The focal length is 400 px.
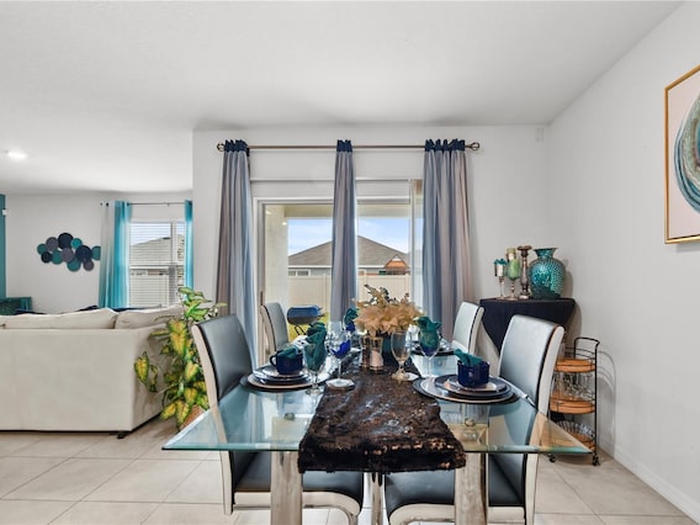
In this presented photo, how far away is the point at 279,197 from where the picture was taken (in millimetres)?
3790

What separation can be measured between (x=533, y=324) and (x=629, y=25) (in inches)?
71.1

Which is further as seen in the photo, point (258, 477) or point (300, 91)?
point (300, 91)

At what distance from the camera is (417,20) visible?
213 cm

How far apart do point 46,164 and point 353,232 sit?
3979mm

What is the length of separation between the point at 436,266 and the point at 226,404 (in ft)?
8.15

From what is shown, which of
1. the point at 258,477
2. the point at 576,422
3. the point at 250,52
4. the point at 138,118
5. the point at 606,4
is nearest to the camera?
the point at 258,477

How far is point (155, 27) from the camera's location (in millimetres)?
2236

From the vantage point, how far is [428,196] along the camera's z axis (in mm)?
3539

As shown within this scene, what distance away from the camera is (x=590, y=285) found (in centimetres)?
282

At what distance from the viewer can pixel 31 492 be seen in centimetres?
228

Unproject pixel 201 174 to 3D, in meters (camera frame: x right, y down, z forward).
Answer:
(-1.36, -0.81, 3.76)

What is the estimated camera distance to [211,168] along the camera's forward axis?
3.76 metres

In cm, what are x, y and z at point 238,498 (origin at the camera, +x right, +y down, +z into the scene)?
(-37, 79, 137)

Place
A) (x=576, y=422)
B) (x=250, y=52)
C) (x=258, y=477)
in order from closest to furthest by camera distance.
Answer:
(x=258, y=477)
(x=250, y=52)
(x=576, y=422)

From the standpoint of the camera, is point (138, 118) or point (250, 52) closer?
point (250, 52)

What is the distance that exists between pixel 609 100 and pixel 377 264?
2199 mm

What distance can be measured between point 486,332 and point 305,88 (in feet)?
7.86

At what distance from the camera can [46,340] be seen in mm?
3010

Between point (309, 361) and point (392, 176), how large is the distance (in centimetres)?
254

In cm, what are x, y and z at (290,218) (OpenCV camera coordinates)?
(-57, -43, 394)

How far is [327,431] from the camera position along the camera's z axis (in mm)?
1077
